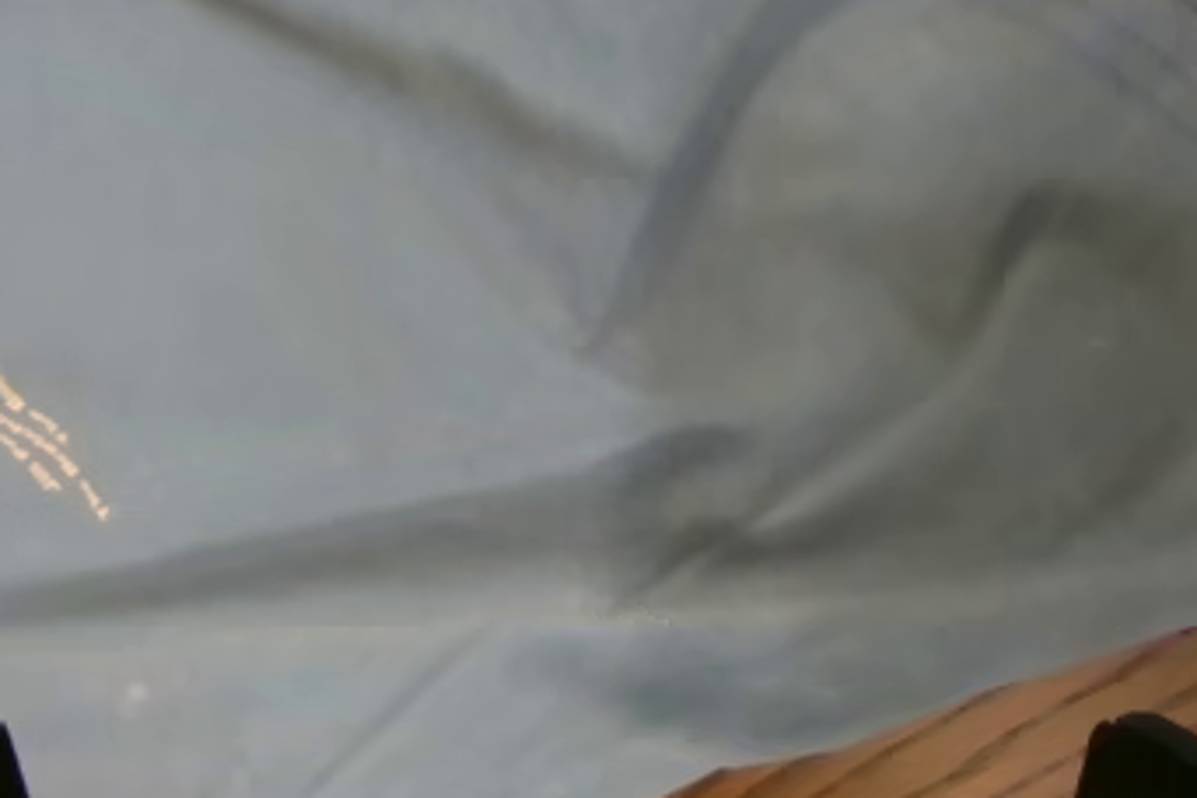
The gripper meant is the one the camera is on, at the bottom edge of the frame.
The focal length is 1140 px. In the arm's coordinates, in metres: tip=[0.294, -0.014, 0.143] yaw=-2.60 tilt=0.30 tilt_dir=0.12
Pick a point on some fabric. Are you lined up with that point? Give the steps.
Fabric: at (428, 271)
Where the gripper would land: (751, 315)
Offset right in the image ≈ -0.071 m
Offset up in the image ≈ 0.004 m
Image right, in the arm's axes = (cos(yaw), sin(yaw)) = (cos(-2.60), sin(-2.60)) = (-0.857, -0.516)
Image up, in the arm's axes = (-sin(yaw), cos(yaw)) = (0.516, -0.857)
Move = offset right × image right + offset up × image up = -0.071 × (-0.857, -0.516) + 0.004 × (0.516, -0.857) = (0.063, 0.033) m
New position = tip + move = (0.294, -0.014) + (0.063, 0.033) = (0.357, 0.019) m
Length of the move = √(0.063² + 0.033²) = 0.071 m
Lined up (within 0.02 m)? 0.071 ≥ 0.02, so no
